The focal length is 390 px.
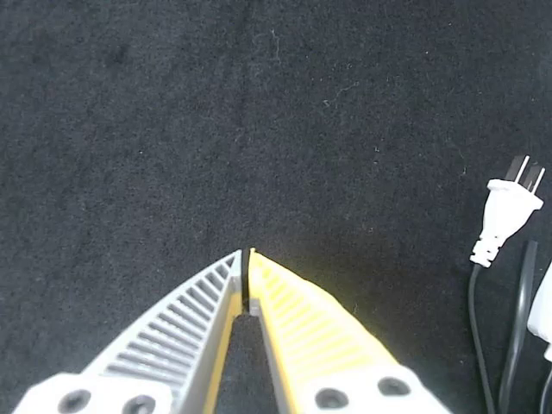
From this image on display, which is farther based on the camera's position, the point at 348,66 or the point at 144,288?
the point at 348,66

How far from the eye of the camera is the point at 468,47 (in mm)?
198

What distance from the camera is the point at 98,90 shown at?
18.5 cm

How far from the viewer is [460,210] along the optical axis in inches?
7.21

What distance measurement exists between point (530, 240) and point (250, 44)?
162mm

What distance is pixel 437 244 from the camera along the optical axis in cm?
18.0

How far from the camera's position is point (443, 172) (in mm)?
186

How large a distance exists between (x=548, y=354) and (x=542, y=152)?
9.3cm

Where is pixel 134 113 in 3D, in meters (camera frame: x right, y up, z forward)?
(-0.062, 0.041, 0.184)

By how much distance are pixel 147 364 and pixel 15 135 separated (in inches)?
5.76

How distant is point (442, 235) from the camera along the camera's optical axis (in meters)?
0.181

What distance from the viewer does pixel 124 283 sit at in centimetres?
17.1

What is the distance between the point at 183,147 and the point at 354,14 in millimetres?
109

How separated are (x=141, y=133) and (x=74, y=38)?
58 mm

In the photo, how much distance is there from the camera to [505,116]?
0.192 meters

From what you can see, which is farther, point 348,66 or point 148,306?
point 348,66

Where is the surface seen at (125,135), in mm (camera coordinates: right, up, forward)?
(-65, 30, 182)

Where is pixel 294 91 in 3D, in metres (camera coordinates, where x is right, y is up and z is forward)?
(0.013, 0.053, 0.189)

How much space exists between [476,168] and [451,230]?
33 mm

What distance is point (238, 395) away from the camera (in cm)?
16.5

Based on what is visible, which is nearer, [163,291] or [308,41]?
[163,291]
